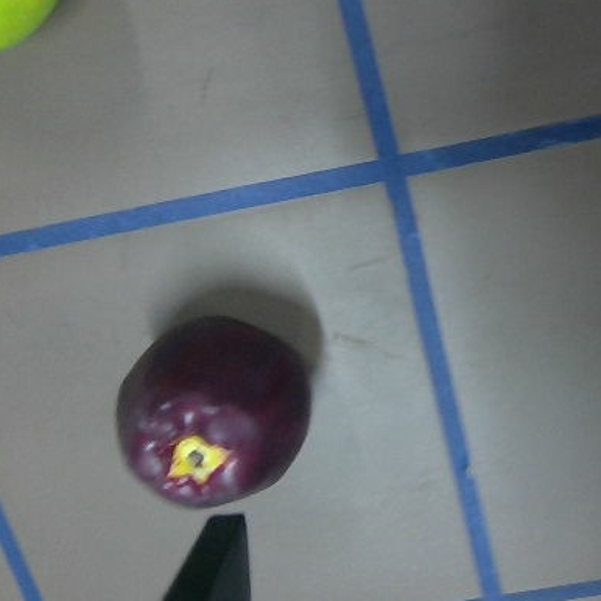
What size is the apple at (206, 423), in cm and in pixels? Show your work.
Real size ~ 7.6 cm
Edges: (169, 498), (255, 327)
Apparent size = sqrt((255 - 169)**2 + (498 - 327)**2) = 191 px
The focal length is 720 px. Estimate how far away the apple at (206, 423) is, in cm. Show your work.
Distance from the camera = focal length * real size / apparent size = 720 * 7.6 / 191 = 28.6 cm
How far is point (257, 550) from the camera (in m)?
0.38
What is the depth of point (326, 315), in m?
0.34
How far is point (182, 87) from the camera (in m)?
0.31
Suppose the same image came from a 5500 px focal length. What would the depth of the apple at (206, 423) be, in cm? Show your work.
Distance from the camera = focal length * real size / apparent size = 5500 * 7.6 / 191 = 218.8 cm
